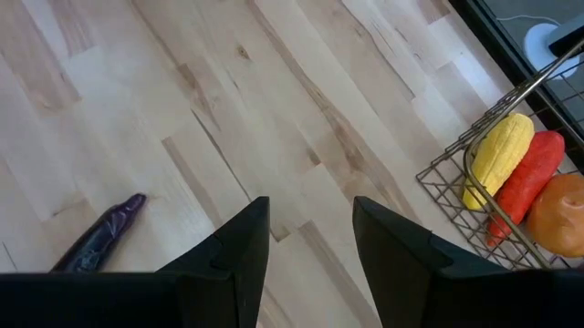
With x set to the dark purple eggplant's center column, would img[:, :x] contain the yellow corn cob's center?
no
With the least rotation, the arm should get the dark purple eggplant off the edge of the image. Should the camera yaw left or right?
right
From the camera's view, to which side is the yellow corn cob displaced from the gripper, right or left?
right
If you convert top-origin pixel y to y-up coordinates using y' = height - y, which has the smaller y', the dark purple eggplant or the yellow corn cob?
the dark purple eggplant
